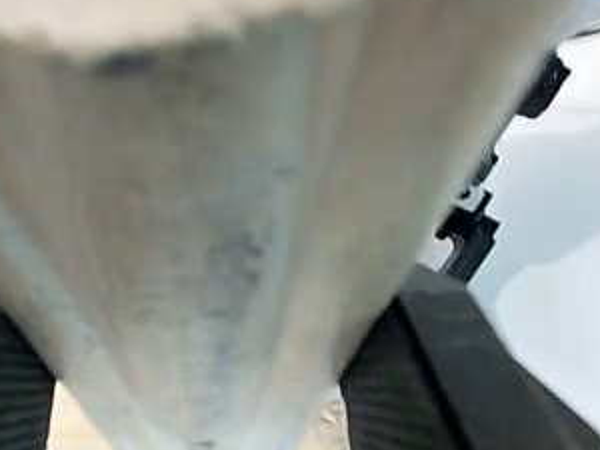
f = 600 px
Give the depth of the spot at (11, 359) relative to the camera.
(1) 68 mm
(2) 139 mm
1

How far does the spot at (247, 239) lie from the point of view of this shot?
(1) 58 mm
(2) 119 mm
1

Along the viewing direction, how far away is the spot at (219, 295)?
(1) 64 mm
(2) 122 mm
1

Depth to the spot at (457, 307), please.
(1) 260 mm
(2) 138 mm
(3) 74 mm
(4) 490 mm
3

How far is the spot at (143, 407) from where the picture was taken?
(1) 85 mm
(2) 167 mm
1

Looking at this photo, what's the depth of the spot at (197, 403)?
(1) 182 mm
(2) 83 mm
2

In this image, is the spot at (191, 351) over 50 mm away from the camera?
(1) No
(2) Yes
2

